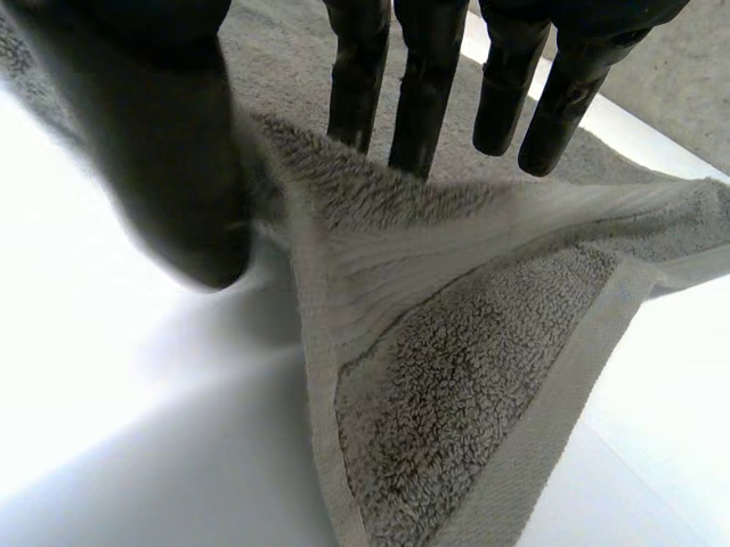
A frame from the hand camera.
| the towel at pixel (456, 375) camera range | 14.5 cm |
| camera depth of the spot at (706, 464) | 16.6 cm |
| which farther the spot at (105, 496) or the spot at (91, 290) | The spot at (91, 290) |
| depth reading for the spot at (635, 244) | 25.4 cm |
